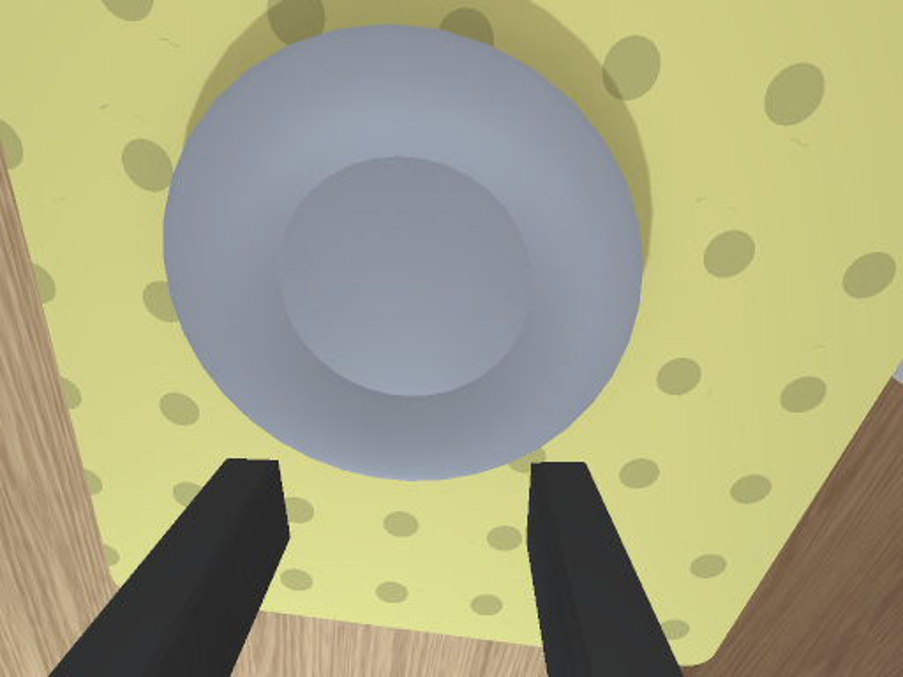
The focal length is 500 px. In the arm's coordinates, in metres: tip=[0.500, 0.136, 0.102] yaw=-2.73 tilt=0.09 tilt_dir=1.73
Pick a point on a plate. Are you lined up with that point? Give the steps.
Plate: at (402, 252)
Where the gripper would land: (443, 275)
Offset right in the picture ≈ -0.017 m
Offset up in the picture ≈ 0.009 m
Picture right, in the arm's axes = (cos(yaw), sin(yaw)) = (cos(-2.73), sin(-2.73)) = (-0.916, -0.400)
Picture up, in the arm's axes = (-sin(yaw), cos(yaw)) = (0.400, -0.916)
Move = offset right × picture right + offset up × picture up = -0.017 × (-0.916, -0.400) + 0.009 × (0.400, -0.916) = (0.019, -0.001) m
Goal = tip + move = (0.500, 0.136) + (0.019, -0.001) = (0.519, 0.135) m
Distance to move = √(0.019² + (-0.001)²) = 0.019 m
Lined up (within 0.02 m)? 0.019 < 0.02, so yes
